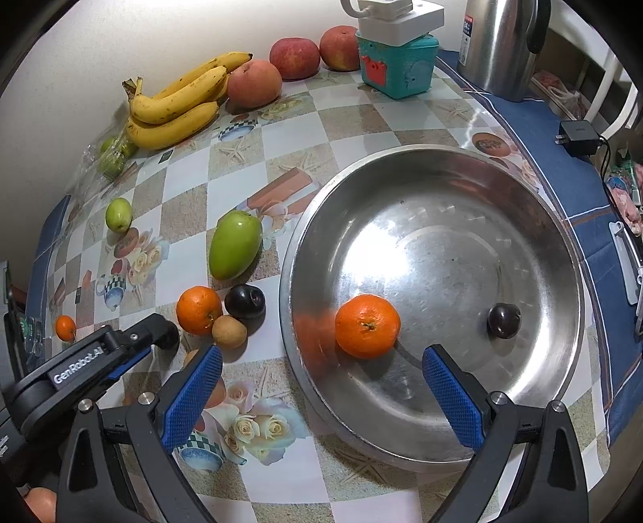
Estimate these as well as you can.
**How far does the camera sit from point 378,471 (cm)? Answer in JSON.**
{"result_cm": 13.3}

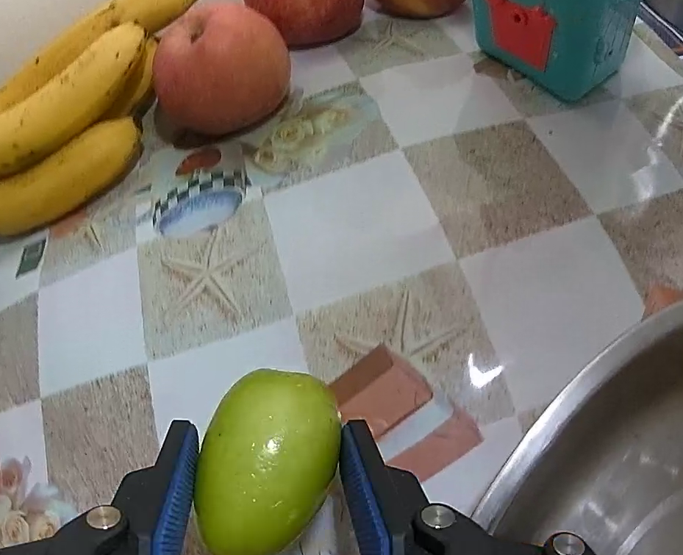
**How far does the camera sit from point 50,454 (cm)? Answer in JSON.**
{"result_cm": 16.5}

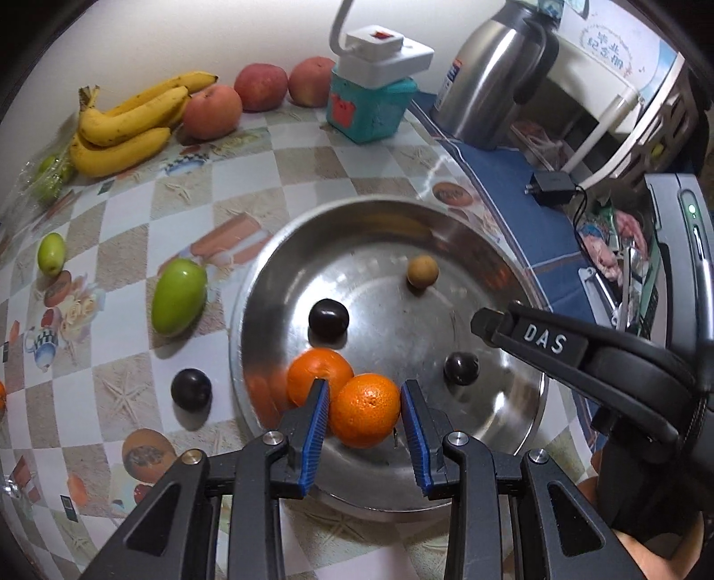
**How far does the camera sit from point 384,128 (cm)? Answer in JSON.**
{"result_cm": 27.2}

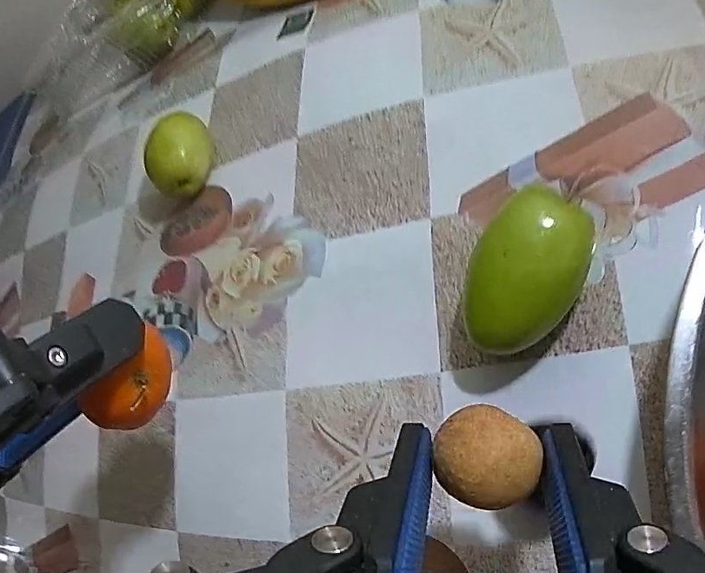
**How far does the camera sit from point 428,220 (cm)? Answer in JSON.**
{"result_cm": 21.0}

